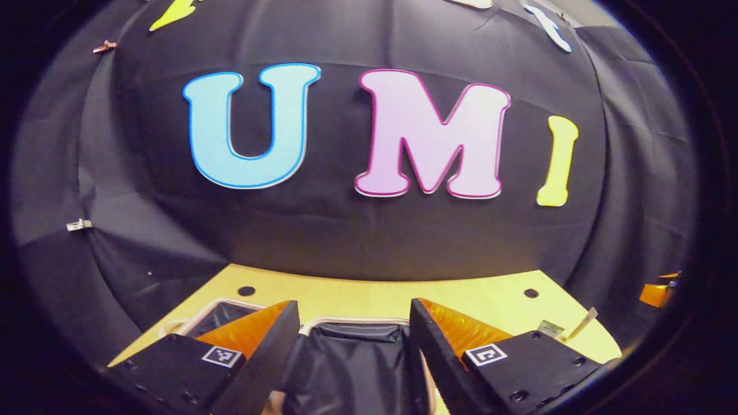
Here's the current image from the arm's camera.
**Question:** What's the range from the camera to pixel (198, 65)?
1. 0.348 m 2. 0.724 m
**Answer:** 1

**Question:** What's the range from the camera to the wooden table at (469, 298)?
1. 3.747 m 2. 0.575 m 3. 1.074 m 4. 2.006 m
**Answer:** 2

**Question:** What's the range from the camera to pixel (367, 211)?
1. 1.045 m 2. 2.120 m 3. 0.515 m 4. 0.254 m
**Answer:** 3

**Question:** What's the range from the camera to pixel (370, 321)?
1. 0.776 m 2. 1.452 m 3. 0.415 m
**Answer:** 3

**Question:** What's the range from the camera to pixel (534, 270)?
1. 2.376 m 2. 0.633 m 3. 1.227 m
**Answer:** 2

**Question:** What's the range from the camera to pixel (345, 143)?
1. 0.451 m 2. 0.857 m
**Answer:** 1

